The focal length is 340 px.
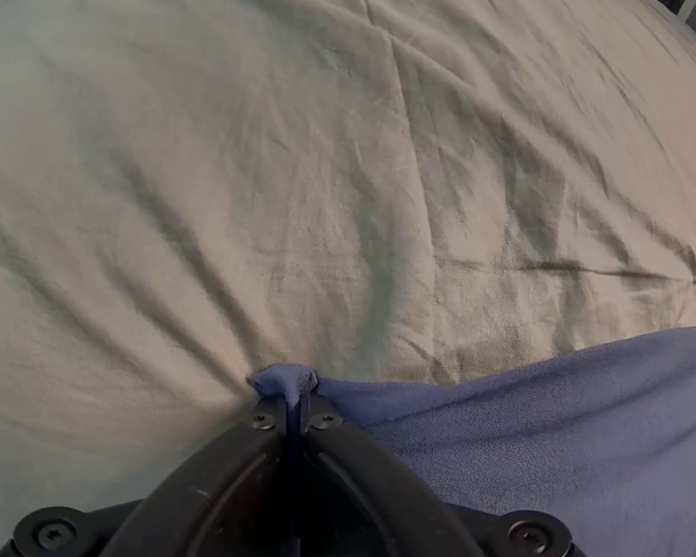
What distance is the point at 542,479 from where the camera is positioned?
106mm

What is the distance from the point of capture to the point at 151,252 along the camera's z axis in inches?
3.84

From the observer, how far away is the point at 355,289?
0.11 metres

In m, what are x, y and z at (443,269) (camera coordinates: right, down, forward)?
(0.031, -0.003, 0.108)

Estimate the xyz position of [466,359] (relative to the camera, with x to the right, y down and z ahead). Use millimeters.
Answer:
(40, 27, 108)

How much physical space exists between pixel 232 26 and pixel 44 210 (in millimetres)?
136

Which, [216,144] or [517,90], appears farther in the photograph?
[517,90]

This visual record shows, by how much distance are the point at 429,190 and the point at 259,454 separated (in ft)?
0.33

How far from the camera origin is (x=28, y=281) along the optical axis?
8.8 cm

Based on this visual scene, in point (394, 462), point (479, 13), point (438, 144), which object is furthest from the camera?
point (479, 13)

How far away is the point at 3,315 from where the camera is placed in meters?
0.08

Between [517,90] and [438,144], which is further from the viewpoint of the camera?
[517,90]

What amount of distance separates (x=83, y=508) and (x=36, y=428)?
1.26 inches

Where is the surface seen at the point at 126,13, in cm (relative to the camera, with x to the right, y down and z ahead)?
(-14.5, -18.2, 14.6)

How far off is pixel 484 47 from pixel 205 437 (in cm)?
22.9

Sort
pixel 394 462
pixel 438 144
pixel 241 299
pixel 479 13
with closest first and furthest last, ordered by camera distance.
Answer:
pixel 394 462 < pixel 241 299 < pixel 438 144 < pixel 479 13

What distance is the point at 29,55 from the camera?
13.0cm

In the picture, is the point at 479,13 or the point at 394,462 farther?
the point at 479,13

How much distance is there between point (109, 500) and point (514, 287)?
0.492 ft

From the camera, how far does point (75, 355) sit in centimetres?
8.4

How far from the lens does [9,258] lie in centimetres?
8.9

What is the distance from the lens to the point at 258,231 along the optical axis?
0.10 metres

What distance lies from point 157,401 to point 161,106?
4.72 inches
